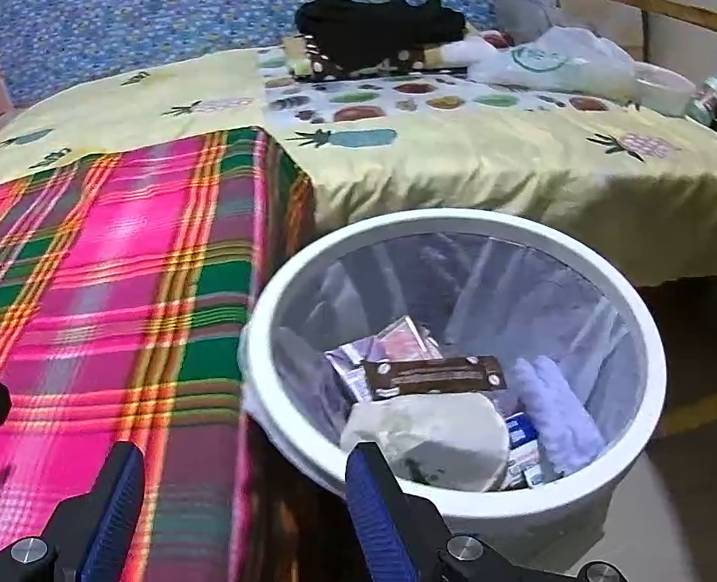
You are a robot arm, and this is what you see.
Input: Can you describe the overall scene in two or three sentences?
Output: Two surfaces draped in patterned cloths, one bright plaid and one pale yellow with fruit prints, fill much of an indoor space. A round white bin with a liner stands in front of them with several items inside. Dark gripper fingers with blue pads reach in from the bottom edge.
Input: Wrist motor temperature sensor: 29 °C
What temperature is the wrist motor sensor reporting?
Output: The wrist motor sensor is reporting 29 °C.
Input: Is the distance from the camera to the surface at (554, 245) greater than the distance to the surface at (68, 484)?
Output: yes
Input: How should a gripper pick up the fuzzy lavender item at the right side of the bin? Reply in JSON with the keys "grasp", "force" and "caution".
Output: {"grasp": "pinch the raised upper end from above", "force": "gentle but firm, since it looks soft", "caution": "avoid catching the bin liner or the blue and white packet beside it"}
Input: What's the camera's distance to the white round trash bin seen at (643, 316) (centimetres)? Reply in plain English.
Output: Close to 26.2 centimeters.
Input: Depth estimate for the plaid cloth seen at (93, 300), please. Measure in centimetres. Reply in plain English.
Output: 30.6 centimeters from the camera.
